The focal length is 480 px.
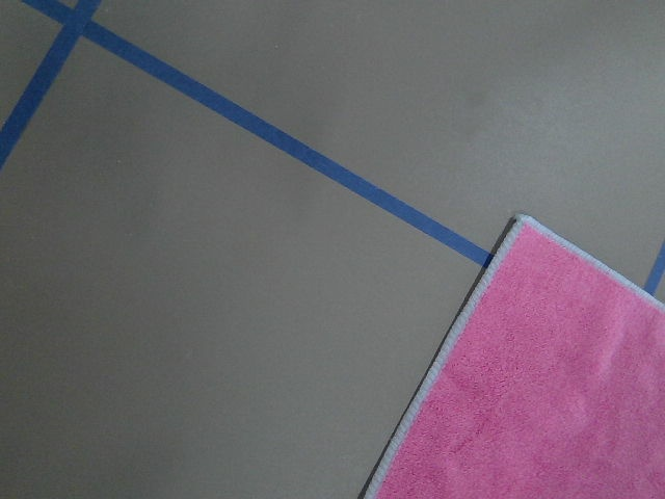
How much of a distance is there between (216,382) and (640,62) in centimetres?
35.4

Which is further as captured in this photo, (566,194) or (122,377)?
(566,194)

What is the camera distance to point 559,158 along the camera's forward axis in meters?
0.32

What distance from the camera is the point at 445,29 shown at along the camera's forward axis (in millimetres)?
305

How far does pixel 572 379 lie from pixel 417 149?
19.0 cm

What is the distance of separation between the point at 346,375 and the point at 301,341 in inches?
1.42

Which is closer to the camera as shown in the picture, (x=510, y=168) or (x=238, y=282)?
(x=238, y=282)

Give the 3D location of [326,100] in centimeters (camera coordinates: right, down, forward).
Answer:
(-0.3, -9.2, 29.3)

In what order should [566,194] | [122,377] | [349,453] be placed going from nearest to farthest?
[122,377] → [349,453] → [566,194]

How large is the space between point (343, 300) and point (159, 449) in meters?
0.14

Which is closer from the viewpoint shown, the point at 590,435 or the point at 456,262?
the point at 456,262

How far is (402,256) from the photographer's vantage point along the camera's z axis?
0.30m

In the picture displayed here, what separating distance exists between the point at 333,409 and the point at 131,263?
0.489ft

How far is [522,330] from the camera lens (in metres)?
0.32

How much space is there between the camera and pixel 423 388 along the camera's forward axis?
1.021 ft

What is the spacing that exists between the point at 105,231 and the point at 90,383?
8.7 cm

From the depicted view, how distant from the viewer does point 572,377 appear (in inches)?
13.01

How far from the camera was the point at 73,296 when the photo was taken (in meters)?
0.27

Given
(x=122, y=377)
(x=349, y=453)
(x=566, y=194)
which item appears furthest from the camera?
(x=566, y=194)

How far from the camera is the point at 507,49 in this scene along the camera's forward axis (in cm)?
31.3

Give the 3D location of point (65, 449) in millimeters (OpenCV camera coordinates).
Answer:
(-151, 112, 272)

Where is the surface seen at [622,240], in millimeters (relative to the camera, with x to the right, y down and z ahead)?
(202, -8, 335)

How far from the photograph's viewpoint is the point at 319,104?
29.2cm
